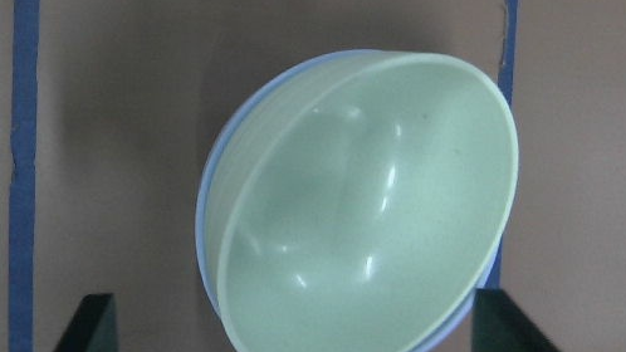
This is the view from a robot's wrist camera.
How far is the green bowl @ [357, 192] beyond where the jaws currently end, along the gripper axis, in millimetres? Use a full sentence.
Only counting the approach direction, the green bowl @ [357, 192] is forward of the fingertip plane by 120 millimetres.
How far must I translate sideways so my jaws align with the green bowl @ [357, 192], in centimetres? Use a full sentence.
The side offset from the fingertips to the green bowl @ [357, 192] works out to 4.1 centimetres right.
